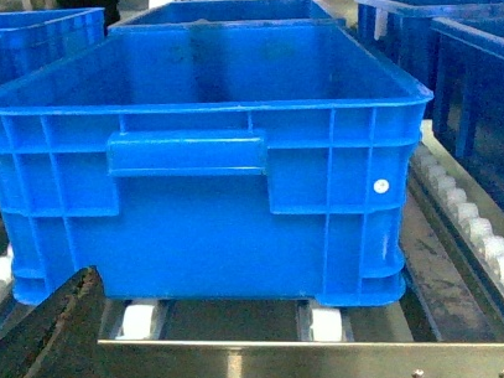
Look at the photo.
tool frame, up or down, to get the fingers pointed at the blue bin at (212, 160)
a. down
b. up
a
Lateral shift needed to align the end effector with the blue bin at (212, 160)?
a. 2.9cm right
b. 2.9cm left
b
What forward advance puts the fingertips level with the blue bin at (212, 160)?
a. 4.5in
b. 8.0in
b
